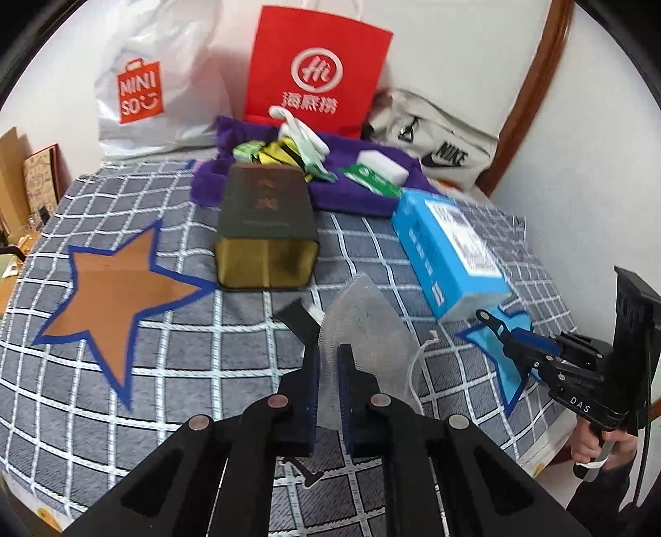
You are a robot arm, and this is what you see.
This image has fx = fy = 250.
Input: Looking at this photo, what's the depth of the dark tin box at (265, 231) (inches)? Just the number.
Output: 6.8
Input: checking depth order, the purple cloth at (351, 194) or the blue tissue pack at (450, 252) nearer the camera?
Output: blue tissue pack
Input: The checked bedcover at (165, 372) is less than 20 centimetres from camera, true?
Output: Yes.
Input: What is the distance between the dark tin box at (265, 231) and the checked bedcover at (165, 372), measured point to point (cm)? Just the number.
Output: 12.6
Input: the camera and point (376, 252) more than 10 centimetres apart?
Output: Yes.
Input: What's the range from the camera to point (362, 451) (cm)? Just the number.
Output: 6.7
